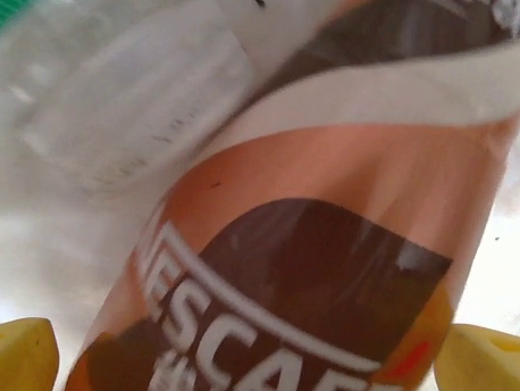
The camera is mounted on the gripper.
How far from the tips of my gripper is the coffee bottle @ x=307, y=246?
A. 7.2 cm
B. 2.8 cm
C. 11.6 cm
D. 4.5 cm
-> D.
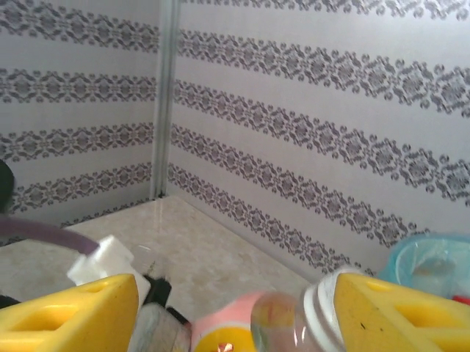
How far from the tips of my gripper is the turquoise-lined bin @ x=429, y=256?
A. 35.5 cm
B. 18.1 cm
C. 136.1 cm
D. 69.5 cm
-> A.
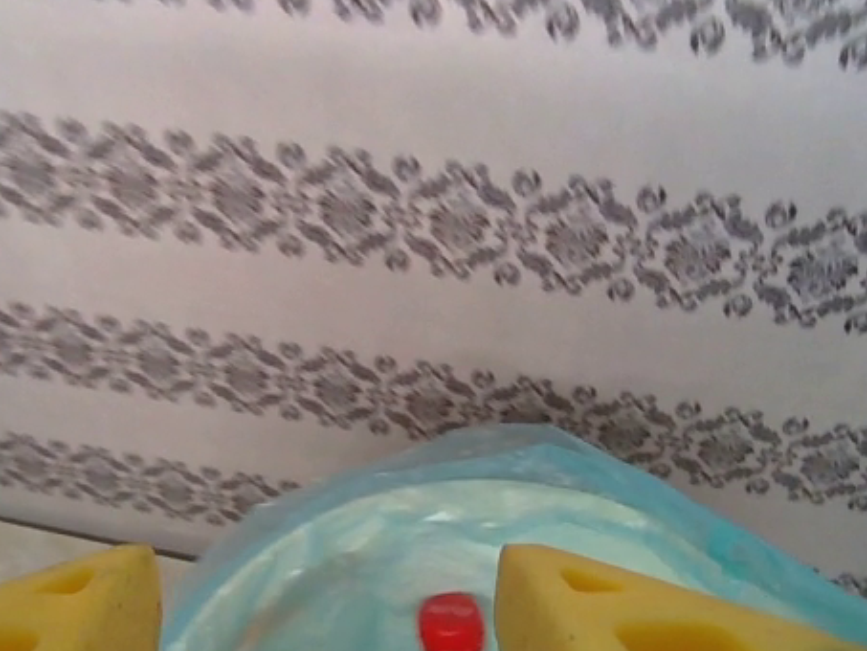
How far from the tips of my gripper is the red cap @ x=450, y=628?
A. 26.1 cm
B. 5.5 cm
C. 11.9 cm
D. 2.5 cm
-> A.
